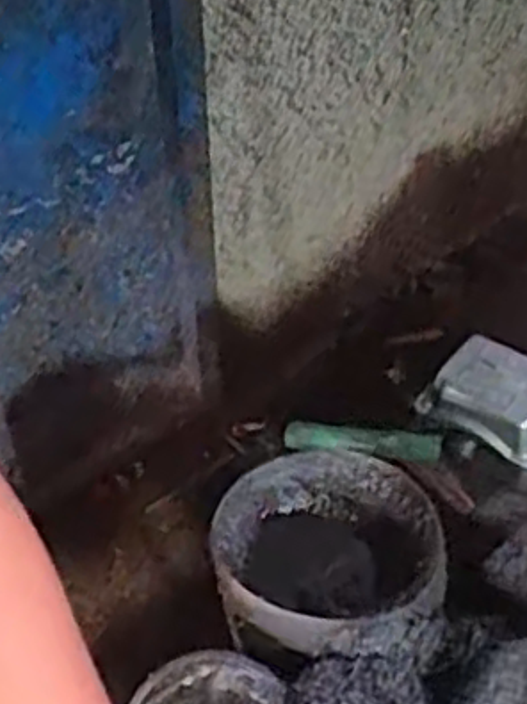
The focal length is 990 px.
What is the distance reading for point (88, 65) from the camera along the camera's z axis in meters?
0.909

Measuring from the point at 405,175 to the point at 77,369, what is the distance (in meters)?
0.511

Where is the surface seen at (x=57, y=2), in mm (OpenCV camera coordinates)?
(-178, -302, 837)

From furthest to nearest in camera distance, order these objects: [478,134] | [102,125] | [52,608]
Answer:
[478,134] > [102,125] > [52,608]

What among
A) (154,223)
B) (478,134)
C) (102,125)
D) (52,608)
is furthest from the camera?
(478,134)

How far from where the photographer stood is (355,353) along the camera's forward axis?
147.4cm

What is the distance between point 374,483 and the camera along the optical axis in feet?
1.848

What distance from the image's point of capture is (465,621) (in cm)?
54.5

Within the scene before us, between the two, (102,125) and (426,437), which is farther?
(102,125)

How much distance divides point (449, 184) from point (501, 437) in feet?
2.867

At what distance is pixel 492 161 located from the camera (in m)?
1.406

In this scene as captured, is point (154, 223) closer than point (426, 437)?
No

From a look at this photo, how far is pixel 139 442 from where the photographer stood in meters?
1.294

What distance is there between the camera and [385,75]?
1192mm

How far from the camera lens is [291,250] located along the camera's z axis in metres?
1.282

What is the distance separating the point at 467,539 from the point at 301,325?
2.915 feet

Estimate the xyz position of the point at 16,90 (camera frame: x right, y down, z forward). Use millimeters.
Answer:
(-221, -234, 873)

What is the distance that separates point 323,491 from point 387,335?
0.910m

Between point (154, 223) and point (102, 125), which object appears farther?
point (154, 223)

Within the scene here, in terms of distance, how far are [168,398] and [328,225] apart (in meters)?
0.307

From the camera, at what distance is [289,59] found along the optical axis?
42.79 inches

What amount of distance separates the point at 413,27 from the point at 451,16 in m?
0.069

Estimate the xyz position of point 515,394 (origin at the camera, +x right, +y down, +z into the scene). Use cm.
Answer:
(15.6, 2.6, 61.4)
